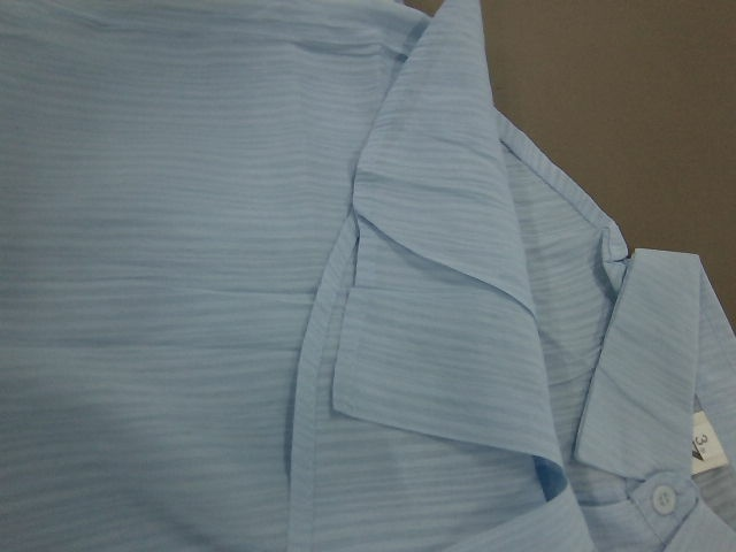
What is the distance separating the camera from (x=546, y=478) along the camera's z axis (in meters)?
0.223

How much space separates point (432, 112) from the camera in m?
0.293

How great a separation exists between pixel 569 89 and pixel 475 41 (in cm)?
7.0

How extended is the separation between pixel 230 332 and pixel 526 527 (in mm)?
145

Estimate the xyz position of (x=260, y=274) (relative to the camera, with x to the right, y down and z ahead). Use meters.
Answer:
(-0.050, 0.000, 0.242)

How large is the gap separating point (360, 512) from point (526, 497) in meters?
0.070

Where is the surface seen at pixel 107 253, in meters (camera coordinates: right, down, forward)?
(-0.114, -0.009, 0.231)

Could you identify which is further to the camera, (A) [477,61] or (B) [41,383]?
(A) [477,61]

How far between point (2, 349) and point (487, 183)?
0.756 ft

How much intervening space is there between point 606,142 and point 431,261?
14.4 cm

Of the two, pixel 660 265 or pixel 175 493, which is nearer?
pixel 175 493

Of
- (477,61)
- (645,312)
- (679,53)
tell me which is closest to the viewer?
(645,312)

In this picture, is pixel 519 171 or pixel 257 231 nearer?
pixel 257 231

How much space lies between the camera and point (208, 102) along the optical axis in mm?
270

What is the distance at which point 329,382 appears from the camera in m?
0.229

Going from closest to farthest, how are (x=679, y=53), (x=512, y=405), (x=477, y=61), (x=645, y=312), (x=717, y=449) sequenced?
(x=512, y=405) → (x=717, y=449) → (x=645, y=312) → (x=477, y=61) → (x=679, y=53)

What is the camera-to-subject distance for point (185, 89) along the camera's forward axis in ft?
0.885

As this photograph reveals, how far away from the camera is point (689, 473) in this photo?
243mm

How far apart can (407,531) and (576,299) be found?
142mm

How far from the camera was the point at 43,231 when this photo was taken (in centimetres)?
22.9

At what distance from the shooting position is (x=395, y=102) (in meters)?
0.294

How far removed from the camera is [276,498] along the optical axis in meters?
0.205

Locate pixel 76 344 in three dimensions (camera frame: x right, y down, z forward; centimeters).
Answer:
(-11.9, 2.8, 21.5)
